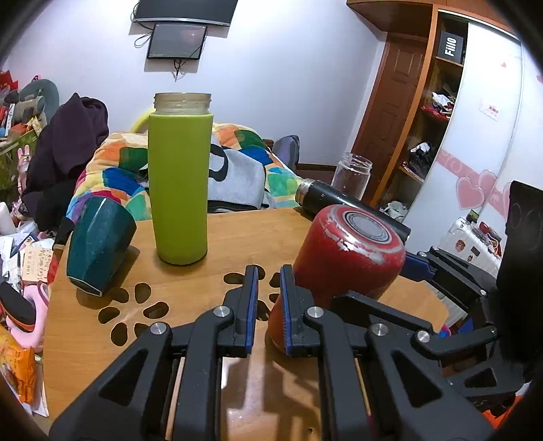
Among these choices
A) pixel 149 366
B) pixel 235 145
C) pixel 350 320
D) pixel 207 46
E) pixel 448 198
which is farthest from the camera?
pixel 207 46

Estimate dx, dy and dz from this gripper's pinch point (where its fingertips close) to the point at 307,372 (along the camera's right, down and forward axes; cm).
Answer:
(3.1, 10.0, 1.6)

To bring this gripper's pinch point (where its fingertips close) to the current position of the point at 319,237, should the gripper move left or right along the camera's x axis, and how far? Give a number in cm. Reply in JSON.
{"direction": "right", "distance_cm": 2.4}

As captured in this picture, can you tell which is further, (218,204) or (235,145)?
(235,145)

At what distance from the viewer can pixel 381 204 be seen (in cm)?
158.5

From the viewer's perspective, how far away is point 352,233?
0.321ft

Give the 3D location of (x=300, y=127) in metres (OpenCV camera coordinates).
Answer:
(0.297, -0.951, 1.988)

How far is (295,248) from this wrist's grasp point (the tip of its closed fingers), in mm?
167

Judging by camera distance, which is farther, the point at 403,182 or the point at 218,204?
the point at 403,182

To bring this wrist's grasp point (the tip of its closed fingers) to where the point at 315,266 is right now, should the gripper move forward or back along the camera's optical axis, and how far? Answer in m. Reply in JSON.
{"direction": "back", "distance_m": 0.025}

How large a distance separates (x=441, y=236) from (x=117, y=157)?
5.857ft

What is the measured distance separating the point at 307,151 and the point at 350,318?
2315 mm

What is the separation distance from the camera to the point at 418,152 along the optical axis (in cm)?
126.5

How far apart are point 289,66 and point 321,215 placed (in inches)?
77.27

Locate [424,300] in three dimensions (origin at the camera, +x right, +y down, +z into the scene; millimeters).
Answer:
(238, 127, 245)

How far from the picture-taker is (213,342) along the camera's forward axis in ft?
0.20

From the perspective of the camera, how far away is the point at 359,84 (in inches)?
75.62

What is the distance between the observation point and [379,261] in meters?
0.09

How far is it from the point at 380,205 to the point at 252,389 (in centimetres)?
173.5

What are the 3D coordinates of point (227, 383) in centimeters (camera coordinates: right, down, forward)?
(-3.5, 13.2, 12.7)

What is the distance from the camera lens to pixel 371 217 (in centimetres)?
12.2

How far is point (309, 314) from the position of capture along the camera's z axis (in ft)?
0.25

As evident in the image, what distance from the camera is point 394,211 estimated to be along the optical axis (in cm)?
151.1

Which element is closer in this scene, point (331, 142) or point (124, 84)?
point (124, 84)

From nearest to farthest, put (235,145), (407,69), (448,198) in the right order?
(235,145) → (448,198) → (407,69)

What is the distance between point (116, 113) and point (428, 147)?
2458mm

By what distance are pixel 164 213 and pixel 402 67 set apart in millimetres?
2666
